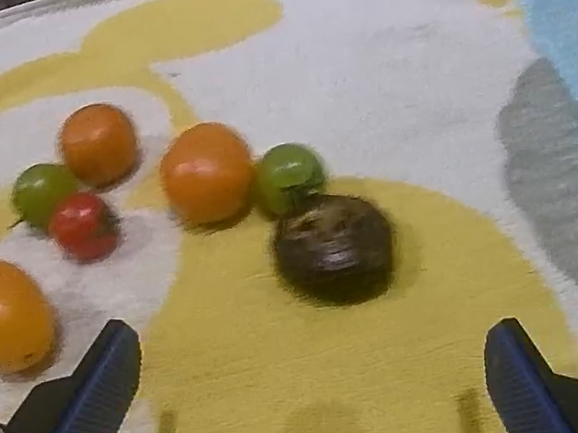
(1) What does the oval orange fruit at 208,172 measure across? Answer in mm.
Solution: About 36 mm.
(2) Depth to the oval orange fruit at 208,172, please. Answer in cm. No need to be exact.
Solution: About 20 cm.
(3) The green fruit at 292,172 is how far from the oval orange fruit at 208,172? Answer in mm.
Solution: About 32 mm.
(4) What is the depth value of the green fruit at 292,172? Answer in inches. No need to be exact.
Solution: About 8 in.
